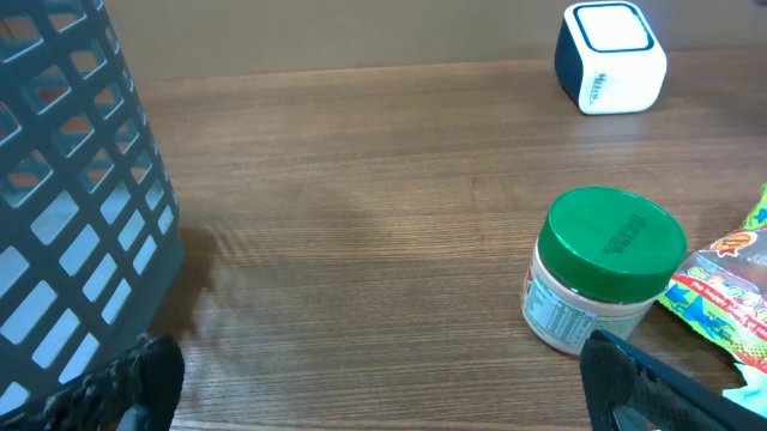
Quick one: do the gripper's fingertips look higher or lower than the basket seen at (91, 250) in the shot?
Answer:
Lower.
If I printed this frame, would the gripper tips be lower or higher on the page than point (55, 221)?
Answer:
Lower.
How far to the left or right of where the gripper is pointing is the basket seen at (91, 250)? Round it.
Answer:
Left 6 inches.
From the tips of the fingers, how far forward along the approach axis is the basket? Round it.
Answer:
4 inches.
